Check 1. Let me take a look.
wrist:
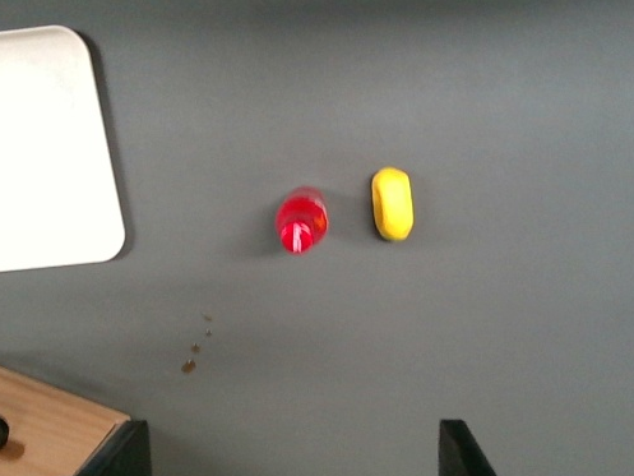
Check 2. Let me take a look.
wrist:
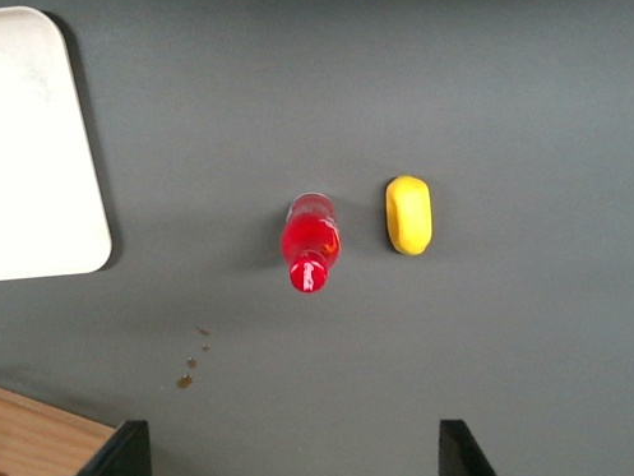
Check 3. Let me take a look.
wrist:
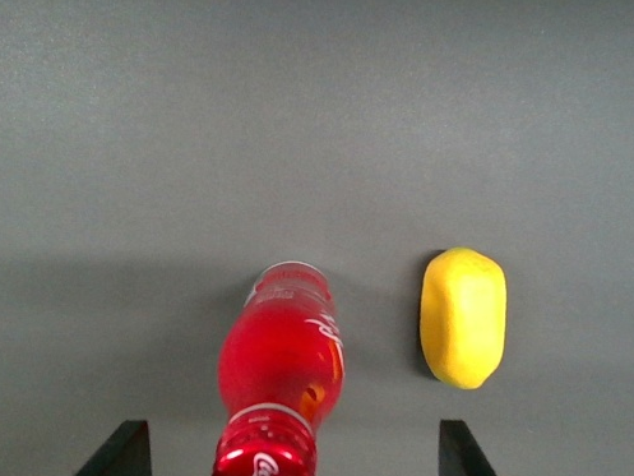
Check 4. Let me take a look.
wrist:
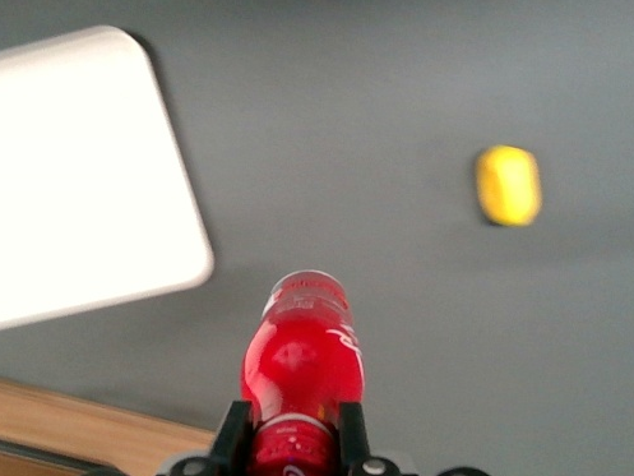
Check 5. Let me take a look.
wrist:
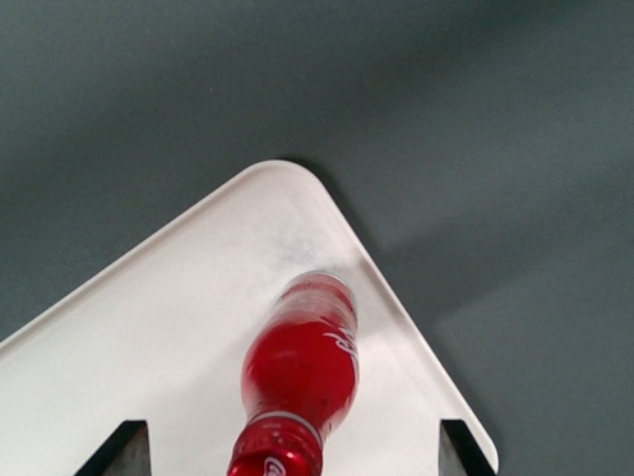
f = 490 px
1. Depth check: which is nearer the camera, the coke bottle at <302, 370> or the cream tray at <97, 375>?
It's the coke bottle.
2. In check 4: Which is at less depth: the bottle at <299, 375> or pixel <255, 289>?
The nearer one is the bottle at <299, 375>.
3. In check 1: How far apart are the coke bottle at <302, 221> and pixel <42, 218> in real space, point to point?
It's about 36.3 cm.
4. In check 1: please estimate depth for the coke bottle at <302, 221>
Roughly 41.5 cm.
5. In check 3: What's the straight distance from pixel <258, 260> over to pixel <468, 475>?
21.1 cm
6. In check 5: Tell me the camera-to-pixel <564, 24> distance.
About 28.9 cm from the camera.
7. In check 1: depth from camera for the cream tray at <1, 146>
I'd estimate 57.3 cm.
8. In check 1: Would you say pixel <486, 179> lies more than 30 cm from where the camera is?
Yes.
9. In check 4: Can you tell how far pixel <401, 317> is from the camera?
I'd estimate 56.0 cm.
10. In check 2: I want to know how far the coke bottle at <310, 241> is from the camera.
I'd say 38.2 cm.
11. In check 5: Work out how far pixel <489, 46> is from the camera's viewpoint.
Looks like 29.1 cm.
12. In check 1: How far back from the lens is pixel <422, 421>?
About 64.4 cm.
